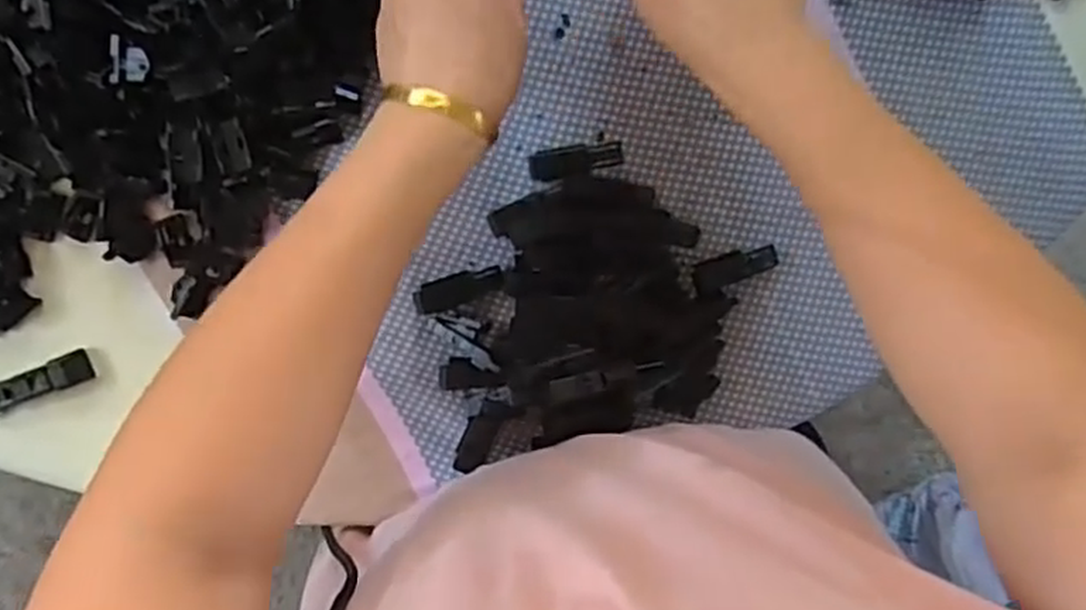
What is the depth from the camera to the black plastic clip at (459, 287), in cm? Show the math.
Edge pixels: (415, 305), (505, 275)
Physical size parallel to the image plane ≈ 5.4 cm
Size in pixels = √((505 − 415)² + (305 − 275)²) = 95 px
Focal length ≈ 850 px
Distance from the camera = focal length × physical size ÷ size in pixels = 850 × 5.4 ÷ 95 = 48.3 cm
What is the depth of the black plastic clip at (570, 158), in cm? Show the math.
Edge pixels: (528, 169), (623, 151)
Physical size parallel to the image plane ≈ 5.4 cm
Size in pixels = √((623 − 528)² + (169 − 151)²) = 97 px
Distance from the camera = focal length × physical size ÷ size in pixels = 850 × 5.4 ÷ 97 = 47.3 cm
